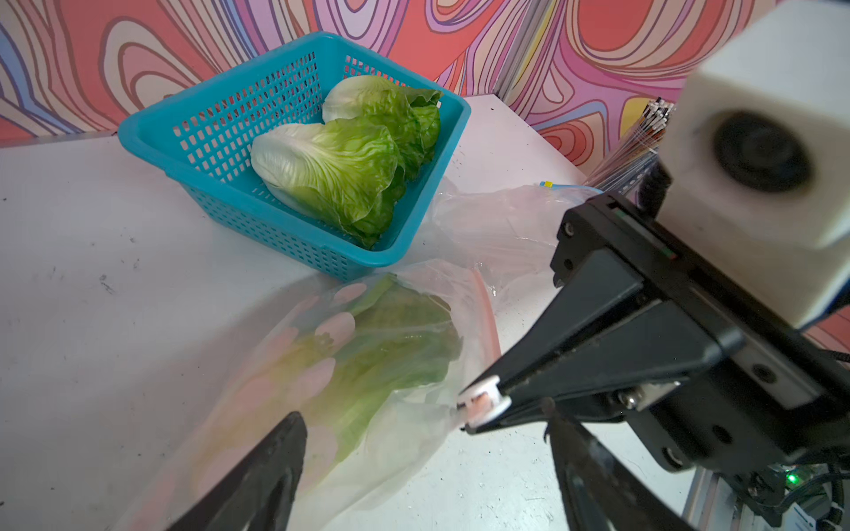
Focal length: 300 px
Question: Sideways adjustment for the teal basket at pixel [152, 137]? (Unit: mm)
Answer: It comes to 246 mm left.

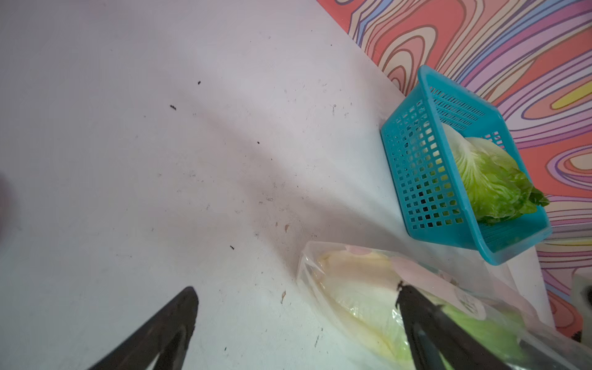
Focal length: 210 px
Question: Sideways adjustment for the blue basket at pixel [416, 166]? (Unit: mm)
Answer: It comes to 178 mm right.

